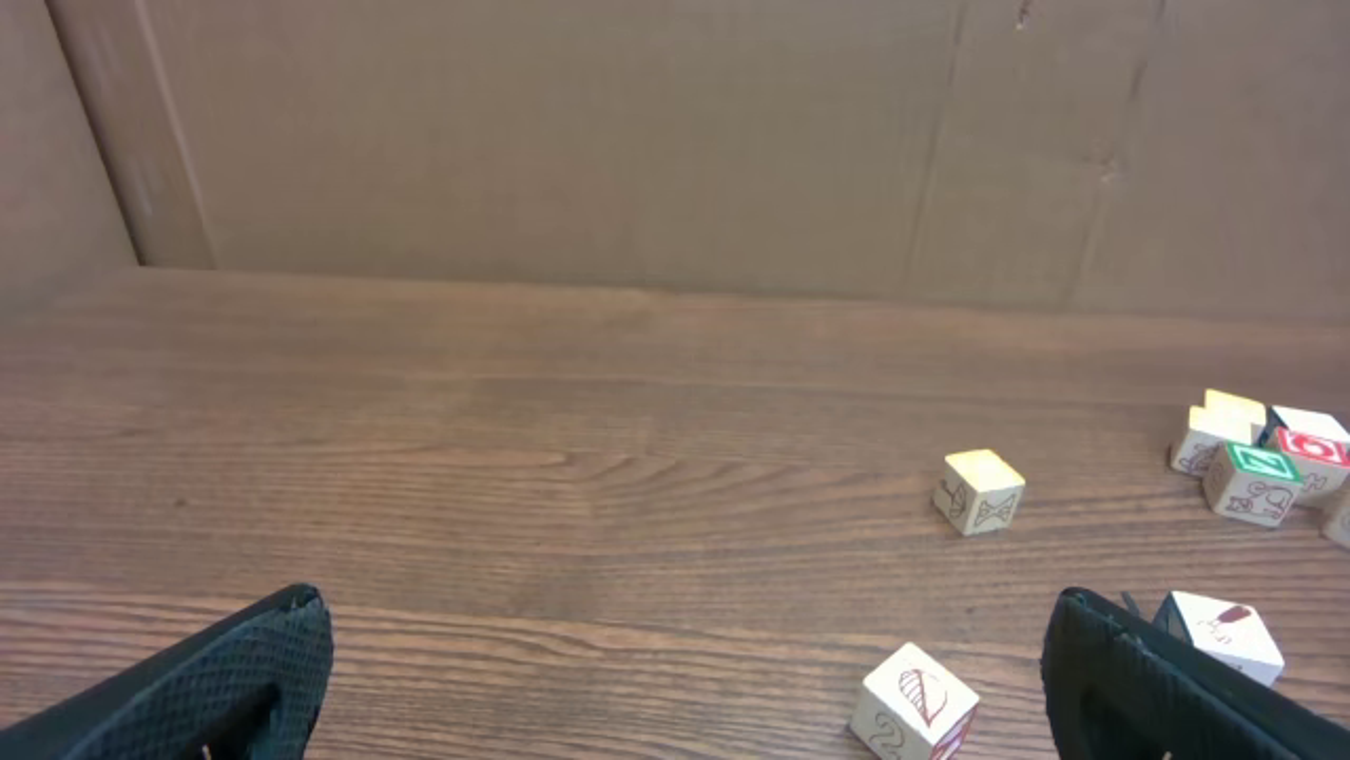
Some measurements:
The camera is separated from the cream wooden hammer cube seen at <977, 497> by 34.0 cm.
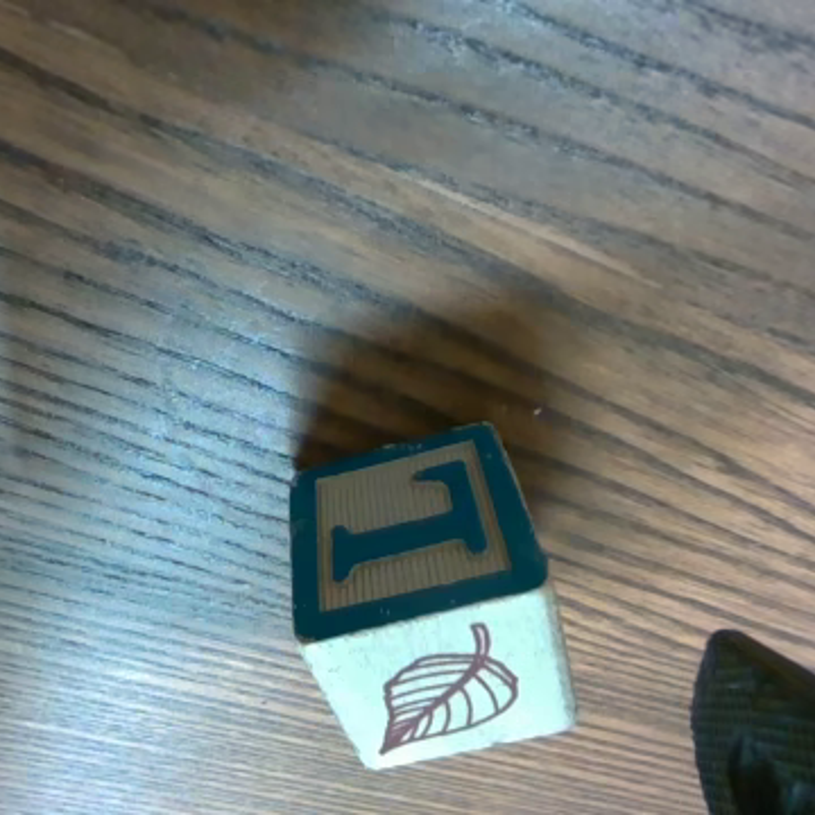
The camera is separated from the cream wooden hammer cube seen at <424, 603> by 8.3 cm.
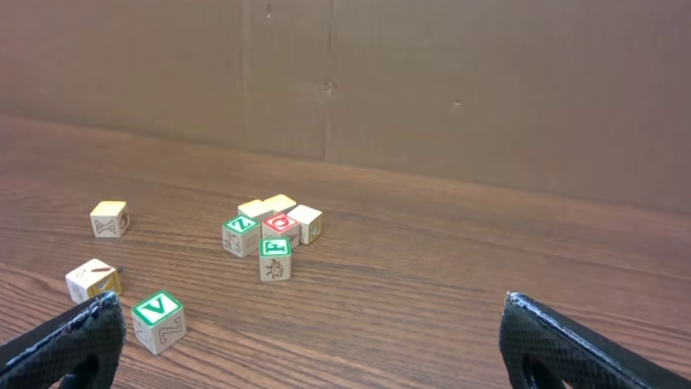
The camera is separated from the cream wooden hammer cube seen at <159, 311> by 30.4 cm.
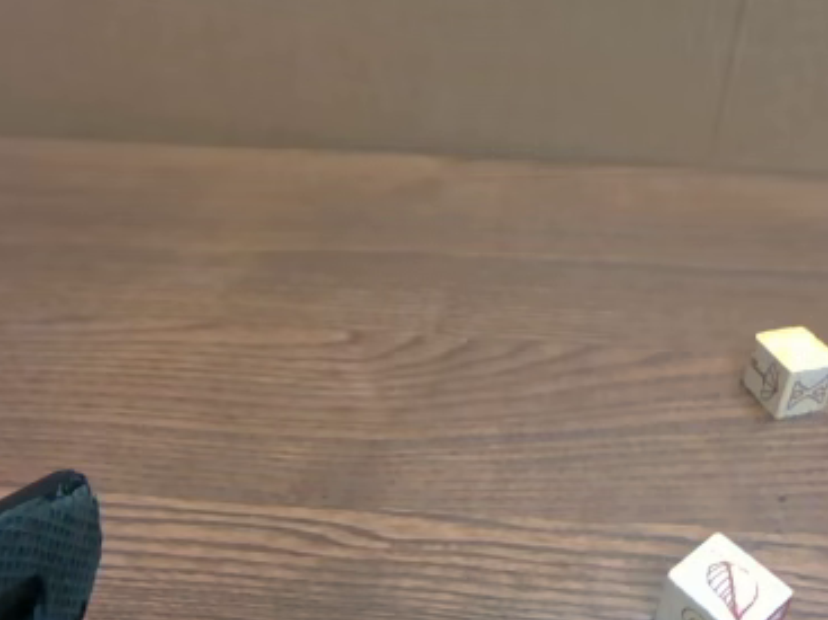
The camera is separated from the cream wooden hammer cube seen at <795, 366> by 34.1 cm.
